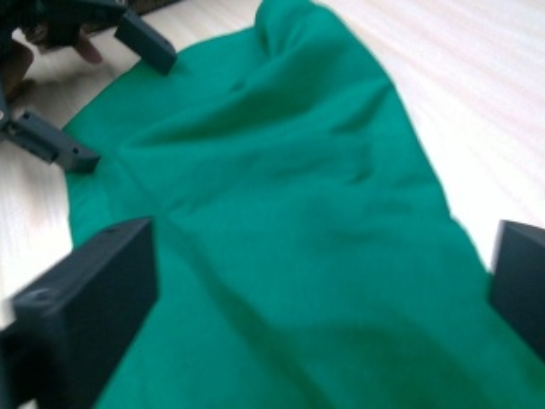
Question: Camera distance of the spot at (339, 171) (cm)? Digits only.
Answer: 17.9

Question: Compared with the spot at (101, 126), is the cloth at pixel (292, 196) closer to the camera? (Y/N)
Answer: Y

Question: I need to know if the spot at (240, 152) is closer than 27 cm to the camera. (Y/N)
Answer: Y

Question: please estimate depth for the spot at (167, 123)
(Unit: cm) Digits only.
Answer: 19.0

